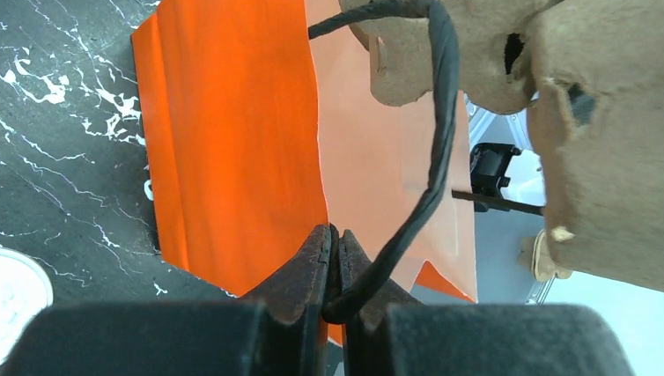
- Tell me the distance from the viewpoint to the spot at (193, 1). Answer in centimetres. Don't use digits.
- twenty-two centimetres
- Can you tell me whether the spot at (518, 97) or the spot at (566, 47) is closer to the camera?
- the spot at (566, 47)
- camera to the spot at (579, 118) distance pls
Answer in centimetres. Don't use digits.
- nine centimetres
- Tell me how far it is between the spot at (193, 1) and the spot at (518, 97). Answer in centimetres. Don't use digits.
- nineteen centimetres
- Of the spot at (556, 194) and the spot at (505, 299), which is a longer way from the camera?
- the spot at (505, 299)
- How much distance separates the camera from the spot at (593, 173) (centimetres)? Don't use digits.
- nine centimetres
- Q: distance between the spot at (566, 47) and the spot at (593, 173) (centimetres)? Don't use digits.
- three centimetres
